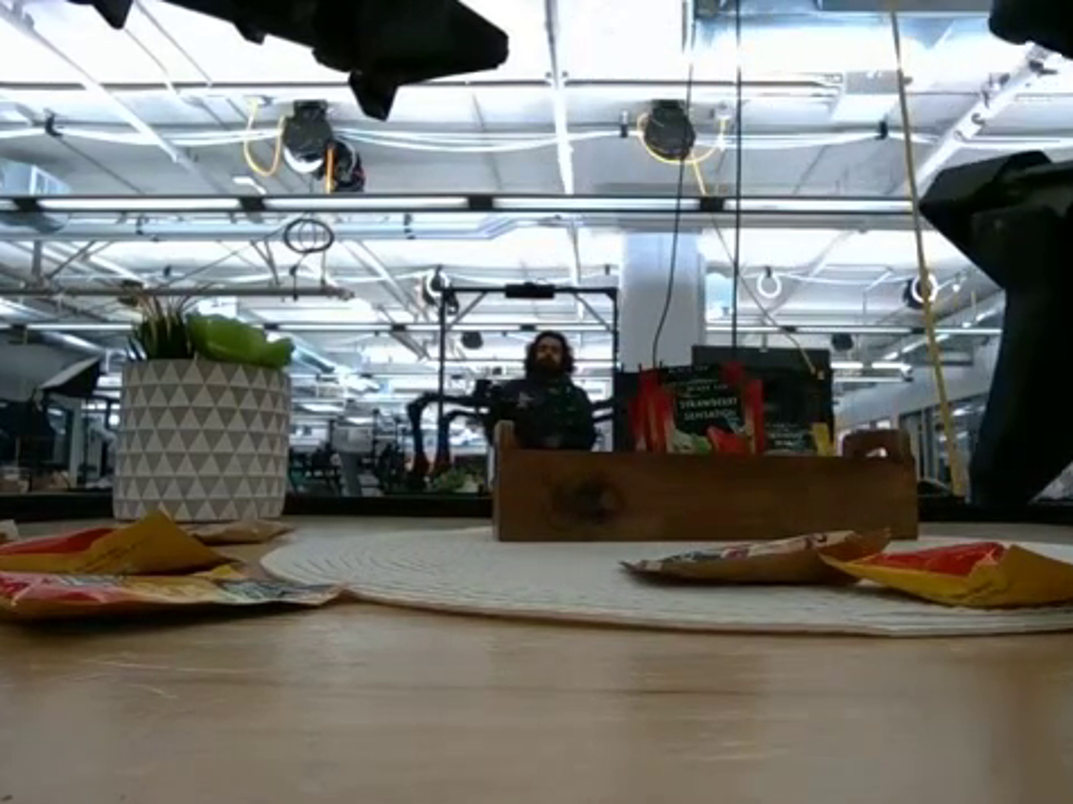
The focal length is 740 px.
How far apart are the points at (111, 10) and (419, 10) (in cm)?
16.1
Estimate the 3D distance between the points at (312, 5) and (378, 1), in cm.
3.3
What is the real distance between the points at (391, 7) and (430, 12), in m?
0.019
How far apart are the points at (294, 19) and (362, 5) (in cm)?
4.1
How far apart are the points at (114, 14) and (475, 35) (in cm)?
18.9
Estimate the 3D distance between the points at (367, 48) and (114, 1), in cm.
13.6
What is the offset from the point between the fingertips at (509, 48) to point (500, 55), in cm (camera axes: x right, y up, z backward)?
-0.5, -0.2, -0.4
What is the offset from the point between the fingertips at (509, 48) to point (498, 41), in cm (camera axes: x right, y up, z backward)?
-0.5, -0.1, 1.0
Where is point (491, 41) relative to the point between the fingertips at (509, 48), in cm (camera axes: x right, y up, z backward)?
-0.8, -0.2, 1.1
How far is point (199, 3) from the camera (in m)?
0.380
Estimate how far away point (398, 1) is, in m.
0.375
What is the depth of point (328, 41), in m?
0.394
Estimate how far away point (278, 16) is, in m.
0.375
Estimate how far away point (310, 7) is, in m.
0.365
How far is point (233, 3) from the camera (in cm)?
37.0
